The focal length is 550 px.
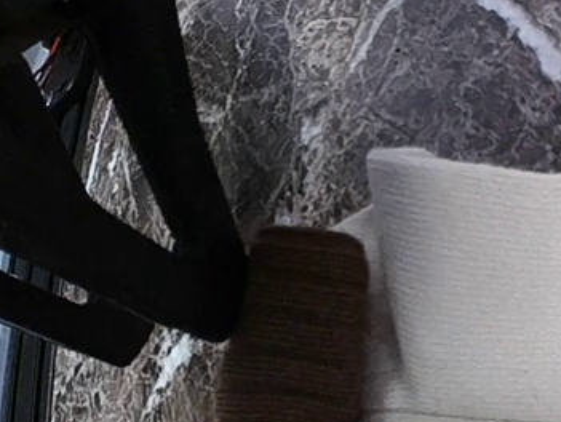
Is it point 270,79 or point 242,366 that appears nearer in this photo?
point 242,366

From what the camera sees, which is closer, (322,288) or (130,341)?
(322,288)

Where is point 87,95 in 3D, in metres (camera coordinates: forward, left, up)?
(0.288, 0.108, 0.065)

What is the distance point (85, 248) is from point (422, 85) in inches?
3.29

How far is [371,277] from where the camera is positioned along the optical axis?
0.110m

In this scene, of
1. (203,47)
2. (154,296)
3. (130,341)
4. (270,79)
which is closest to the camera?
(154,296)

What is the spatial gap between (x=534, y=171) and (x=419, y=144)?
2.9 cm

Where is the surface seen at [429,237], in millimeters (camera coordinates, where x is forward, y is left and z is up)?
(100, -28, -5)

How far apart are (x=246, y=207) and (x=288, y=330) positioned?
6.3cm

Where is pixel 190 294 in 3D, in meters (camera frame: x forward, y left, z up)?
(0.090, 0.015, -0.014)

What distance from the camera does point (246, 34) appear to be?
0.611 feet

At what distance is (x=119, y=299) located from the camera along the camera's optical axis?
0.265 ft

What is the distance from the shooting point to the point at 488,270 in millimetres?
92

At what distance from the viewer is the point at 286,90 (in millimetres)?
157

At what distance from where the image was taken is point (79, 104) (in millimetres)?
292

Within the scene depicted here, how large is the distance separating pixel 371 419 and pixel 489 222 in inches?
1.71

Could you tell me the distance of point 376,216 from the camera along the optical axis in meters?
0.110

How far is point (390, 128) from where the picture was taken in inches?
4.87

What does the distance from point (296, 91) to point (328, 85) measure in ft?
0.040

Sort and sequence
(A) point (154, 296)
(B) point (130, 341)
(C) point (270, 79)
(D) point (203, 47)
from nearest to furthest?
(A) point (154, 296)
(B) point (130, 341)
(C) point (270, 79)
(D) point (203, 47)

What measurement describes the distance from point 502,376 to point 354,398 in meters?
0.026

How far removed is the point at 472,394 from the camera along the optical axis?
87mm

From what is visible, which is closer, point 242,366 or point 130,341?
point 242,366
